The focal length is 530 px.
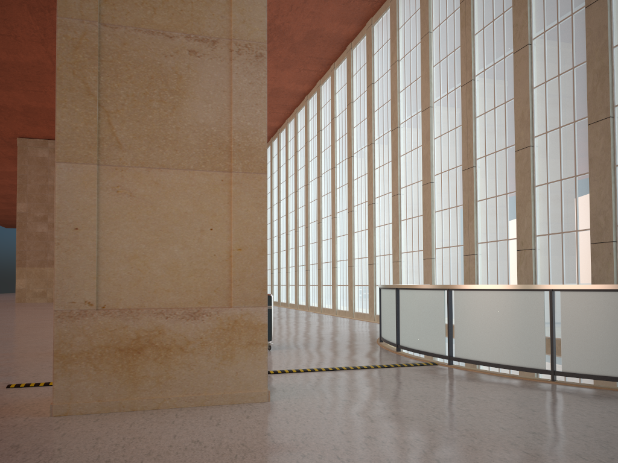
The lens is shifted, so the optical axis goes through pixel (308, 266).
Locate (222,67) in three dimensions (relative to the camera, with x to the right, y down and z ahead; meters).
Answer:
(-1.32, -3.07, 8.21)

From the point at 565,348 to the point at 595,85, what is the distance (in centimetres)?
967

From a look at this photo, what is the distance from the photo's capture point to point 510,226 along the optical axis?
758 inches

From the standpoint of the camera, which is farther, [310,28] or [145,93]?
[310,28]

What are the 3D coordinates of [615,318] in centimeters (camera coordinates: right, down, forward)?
(518, 87, 904)

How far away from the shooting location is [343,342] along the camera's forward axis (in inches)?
651

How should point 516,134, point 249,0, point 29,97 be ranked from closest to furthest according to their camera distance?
point 249,0, point 516,134, point 29,97

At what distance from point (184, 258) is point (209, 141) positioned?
5.97 ft

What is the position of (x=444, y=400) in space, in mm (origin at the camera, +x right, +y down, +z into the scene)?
(2081, 2062, 8203)

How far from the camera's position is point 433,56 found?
2456 cm

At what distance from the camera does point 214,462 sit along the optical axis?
5396 millimetres

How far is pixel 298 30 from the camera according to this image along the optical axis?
32.7 meters

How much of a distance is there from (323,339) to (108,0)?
1188cm

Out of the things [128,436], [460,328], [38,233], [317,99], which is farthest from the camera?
[38,233]

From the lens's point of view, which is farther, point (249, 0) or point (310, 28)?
point (310, 28)

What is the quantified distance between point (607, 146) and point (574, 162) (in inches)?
55.1

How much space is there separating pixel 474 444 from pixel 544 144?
14.4m

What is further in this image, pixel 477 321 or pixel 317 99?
pixel 317 99

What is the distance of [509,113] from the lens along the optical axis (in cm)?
1938

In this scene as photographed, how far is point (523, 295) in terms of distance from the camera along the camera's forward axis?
10129 mm

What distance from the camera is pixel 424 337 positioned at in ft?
41.1

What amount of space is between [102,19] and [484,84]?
1671 centimetres

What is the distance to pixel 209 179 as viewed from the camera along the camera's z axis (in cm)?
809
